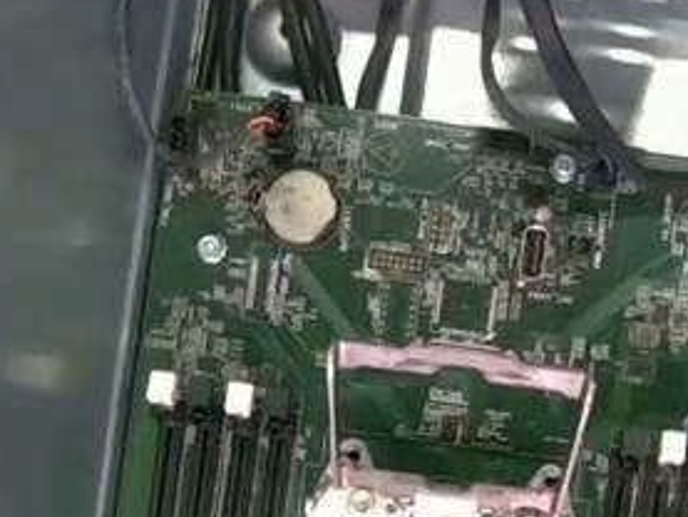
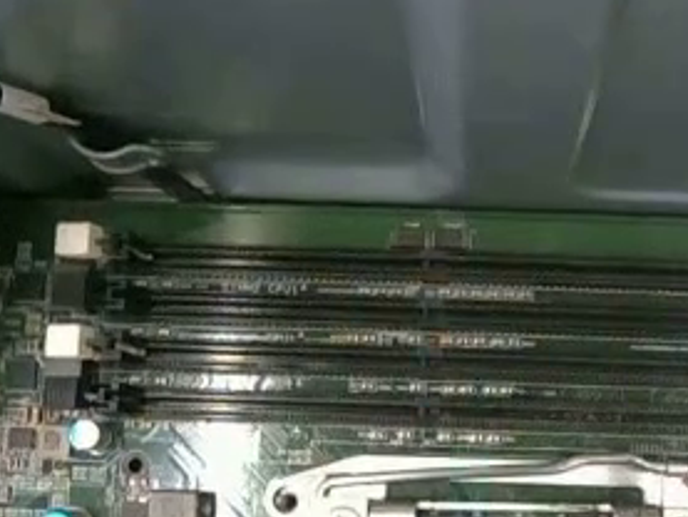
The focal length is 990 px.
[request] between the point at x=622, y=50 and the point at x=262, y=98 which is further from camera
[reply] point at x=262, y=98
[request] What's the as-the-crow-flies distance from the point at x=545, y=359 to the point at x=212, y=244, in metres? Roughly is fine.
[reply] 0.08
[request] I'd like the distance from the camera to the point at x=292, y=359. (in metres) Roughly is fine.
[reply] 0.21
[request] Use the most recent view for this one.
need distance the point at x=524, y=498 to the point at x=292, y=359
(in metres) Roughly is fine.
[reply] 0.06
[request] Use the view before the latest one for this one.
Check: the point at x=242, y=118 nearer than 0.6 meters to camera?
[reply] Yep.
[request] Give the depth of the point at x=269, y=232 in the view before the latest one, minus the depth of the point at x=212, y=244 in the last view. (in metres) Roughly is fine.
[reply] 0.07
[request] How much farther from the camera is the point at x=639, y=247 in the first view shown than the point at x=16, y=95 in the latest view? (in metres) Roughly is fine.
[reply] 0.09
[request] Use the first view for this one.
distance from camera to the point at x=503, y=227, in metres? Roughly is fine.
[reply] 0.28
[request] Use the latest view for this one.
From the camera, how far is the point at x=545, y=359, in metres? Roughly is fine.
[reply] 0.20
